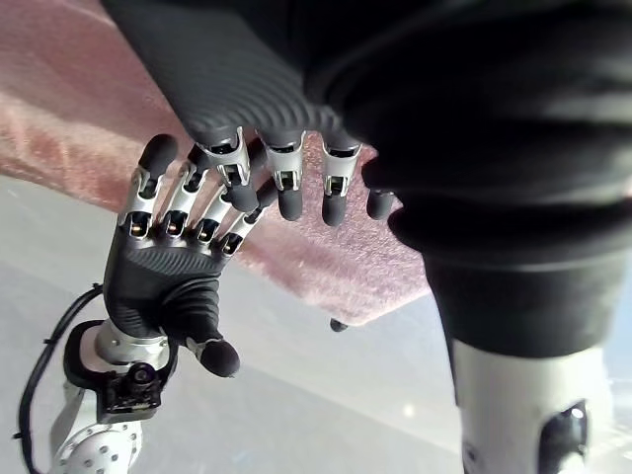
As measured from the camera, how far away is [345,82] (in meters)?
0.06

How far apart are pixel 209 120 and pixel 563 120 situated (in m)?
0.08

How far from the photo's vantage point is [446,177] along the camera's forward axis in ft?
0.17

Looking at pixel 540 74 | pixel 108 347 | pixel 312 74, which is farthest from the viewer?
pixel 108 347

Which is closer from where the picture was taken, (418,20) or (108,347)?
(418,20)

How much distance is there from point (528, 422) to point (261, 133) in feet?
0.41

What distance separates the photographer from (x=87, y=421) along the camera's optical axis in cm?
24.2

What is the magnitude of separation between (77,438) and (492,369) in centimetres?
32.0

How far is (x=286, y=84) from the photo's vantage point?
0.07 m

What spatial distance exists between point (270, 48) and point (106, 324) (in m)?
0.25

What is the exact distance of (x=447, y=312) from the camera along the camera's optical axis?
77 millimetres

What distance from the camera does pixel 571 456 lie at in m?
0.07

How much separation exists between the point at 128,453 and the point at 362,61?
1.108 feet

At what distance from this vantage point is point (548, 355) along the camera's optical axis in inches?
2.54

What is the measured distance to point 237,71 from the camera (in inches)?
2.64

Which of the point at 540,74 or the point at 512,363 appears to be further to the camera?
the point at 512,363

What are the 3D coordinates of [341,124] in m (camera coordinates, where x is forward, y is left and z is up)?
(0.080, -0.005, 0.033)

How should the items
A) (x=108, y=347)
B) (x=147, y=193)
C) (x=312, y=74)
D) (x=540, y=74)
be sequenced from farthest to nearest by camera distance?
(x=108, y=347) → (x=147, y=193) → (x=312, y=74) → (x=540, y=74)

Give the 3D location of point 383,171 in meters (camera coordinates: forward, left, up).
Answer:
(0.065, -0.013, 0.017)

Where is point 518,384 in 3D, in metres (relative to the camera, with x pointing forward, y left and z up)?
(0.069, -0.045, -0.032)

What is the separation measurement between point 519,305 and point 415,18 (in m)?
0.06

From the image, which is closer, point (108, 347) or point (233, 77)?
point (233, 77)

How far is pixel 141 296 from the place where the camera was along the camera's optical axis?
213 millimetres
